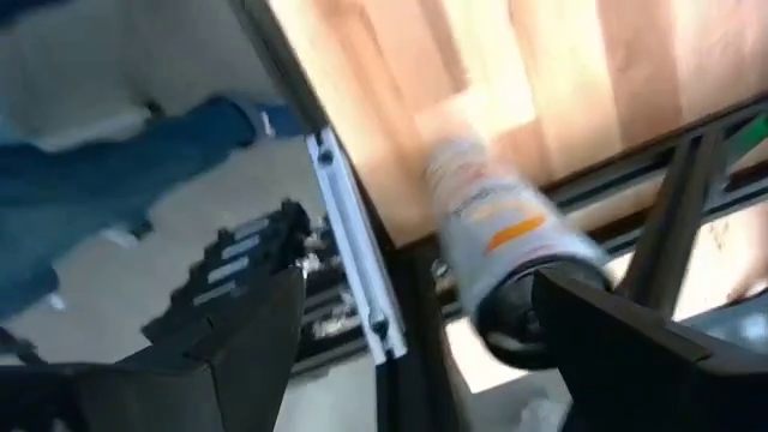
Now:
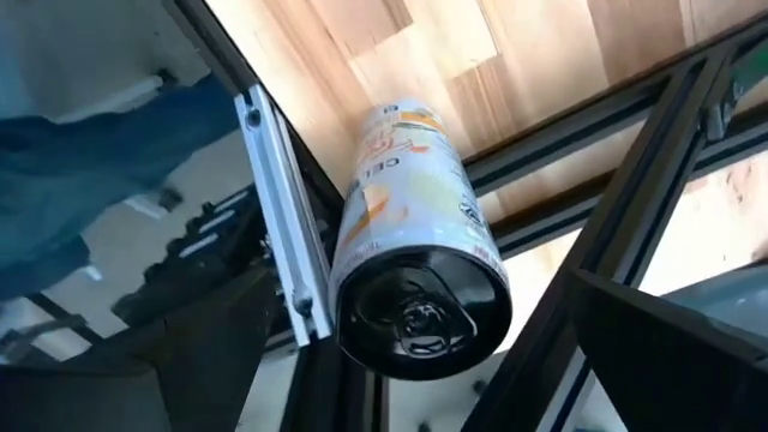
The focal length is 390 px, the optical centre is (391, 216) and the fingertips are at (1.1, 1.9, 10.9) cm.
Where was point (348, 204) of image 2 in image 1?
[449, 229]
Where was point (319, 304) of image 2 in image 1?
[395, 325]
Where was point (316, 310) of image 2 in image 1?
[392, 330]
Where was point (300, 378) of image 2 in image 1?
[386, 392]
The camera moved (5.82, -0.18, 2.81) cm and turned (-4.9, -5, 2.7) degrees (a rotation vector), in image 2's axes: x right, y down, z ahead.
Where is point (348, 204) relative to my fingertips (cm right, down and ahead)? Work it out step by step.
In image 1: (449, 229)
Lens distortion: small
Corrected for the turn = (449, 229) rotated by (4.9, 5, -2.7) degrees = (484, 192)
Disparity in x = 484 - 348 = 136 px
Pixels from centre = 484 - 391 = 93 px
Depth = (focal length * move right - pixels from centre * move ahead) / disparity = (390 * 5.82 - 93 * 2.81) / 136 = (2269.8 - 261.33) / 136 = 2008.47 / 136 = 14.8 cm
Right of the camera = (x - centre x) * depth / focal length = (348 - 391) * 14.8 / 390 = -1.6 cm
Down from the camera = (y - centre y) * depth / focal length = (204 - 216) * 14.8 / 390 = -0.5 cm
Offset = (right, down, depth) - fingertips = (-1.6, -0.5, 14.8) - (1.1, 1.9, 10.9) = (-2.7, -2.4, 3.9) cm
Between the fingers? no
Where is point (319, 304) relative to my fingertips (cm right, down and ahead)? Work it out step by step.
In image 1: (395, 325)
Lens distortion: small
Corrected for the turn = (395, 325) rotated by (4.9, 5, -2.7) degrees = (433, 289)
Disparity in x = 433 - 319 = 114 px
Pixels from centre = 433 - 391 = 42 px
Depth = (focal length * move right - pixels from centre * move ahead) / disparity = (390 * 5.82 - 42 * 2.81) / 114 = (2269.8 - 118.02) / 114 = 2151.78 / 114 = 18.9 cm
Right of the camera = (x - centre x) * depth / focal length = (319 - 391) * 18.9 / 390 = -3.5 cm
Down from the camera = (y - centre y) * depth / focal length = (304 - 216) * 18.9 / 390 = 4.3 cm
Offset = (right, down, depth) - fingertips = (-3.5, 4.3, 18.9) - (1.1, 1.9, 10.9) = (-4.6, 2.4, 8.0) cm
Between the fingers? no
